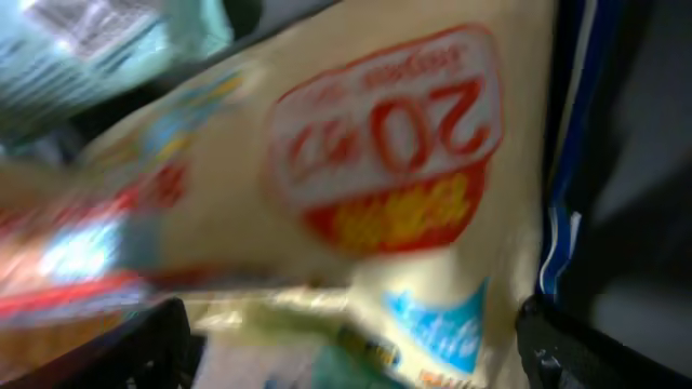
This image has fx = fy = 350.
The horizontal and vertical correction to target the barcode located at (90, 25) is 6 centimeters left and 7 centimeters up.
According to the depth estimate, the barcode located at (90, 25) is 9 centimeters from the camera.
